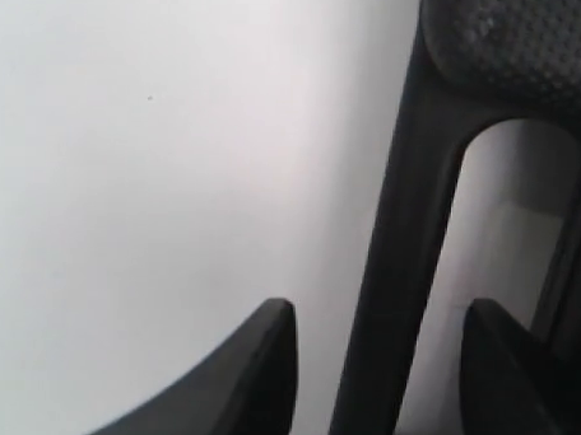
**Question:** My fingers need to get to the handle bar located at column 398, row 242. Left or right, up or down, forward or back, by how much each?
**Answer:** You'd move 0.004 meters to the right, 0.022 meters up and 0.014 meters forward.

